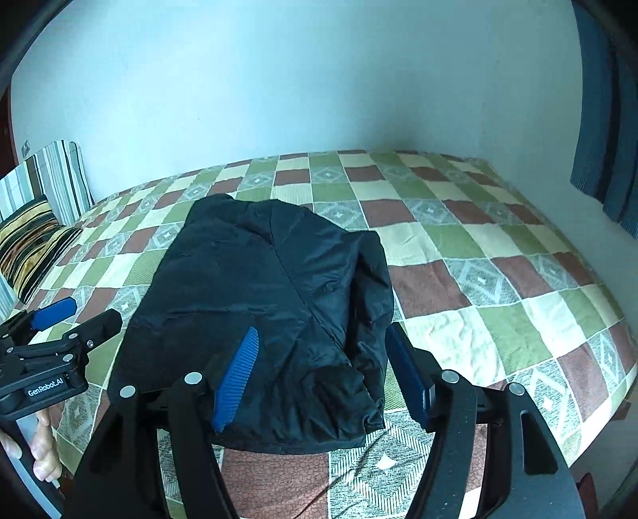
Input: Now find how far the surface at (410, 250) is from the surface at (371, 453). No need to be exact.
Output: 31 cm
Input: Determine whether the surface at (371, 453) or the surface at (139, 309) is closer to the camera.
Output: The surface at (371, 453)
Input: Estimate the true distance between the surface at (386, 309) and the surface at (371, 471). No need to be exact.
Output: 16 cm
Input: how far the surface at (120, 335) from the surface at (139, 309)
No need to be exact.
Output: 15 cm
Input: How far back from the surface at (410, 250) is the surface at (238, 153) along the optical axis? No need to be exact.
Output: 42 cm
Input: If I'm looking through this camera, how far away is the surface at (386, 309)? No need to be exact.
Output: 23 cm
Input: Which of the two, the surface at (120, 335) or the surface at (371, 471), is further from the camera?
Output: The surface at (120, 335)
